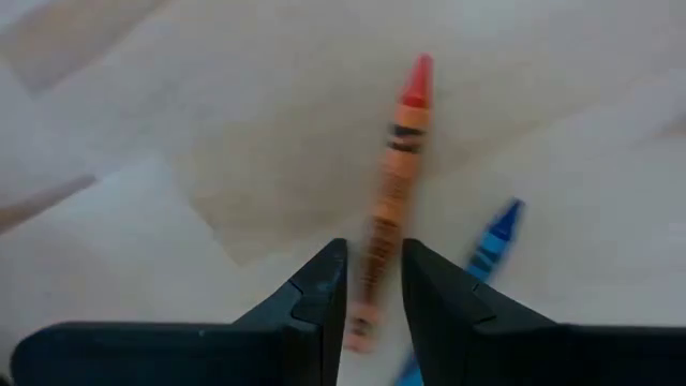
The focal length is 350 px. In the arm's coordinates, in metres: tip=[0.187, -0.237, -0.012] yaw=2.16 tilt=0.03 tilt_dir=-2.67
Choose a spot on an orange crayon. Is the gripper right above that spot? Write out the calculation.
Orange crayon: pixel (396, 184)
Going straight down, the gripper lands at: (377, 254)
Offset right in the picture ≈ 0.005 m
Offset up in the picture ≈ 0.023 m
Picture right, in the arm's axes = (cos(yaw), sin(yaw)) = (cos(2.16), sin(2.16)) = (-0.556, 0.831)
Picture up, in the arm's axes = (-sin(yaw), cos(yaw)) = (-0.831, -0.556)
Move = offset right · picture right + offset up · picture up = 0.005 · (-0.556, 0.831) + 0.023 · (-0.831, -0.556) = (-0.022, -0.009) m
New position = tip + move = (0.187, -0.237) + (-0.022, -0.009) = (0.165, -0.246) m
Length of the move = √((-0.022)² + (-0.009)²) = 0.024 m
Lined up (within 0.02 m)? 0.024 ≥ 0.02, so no
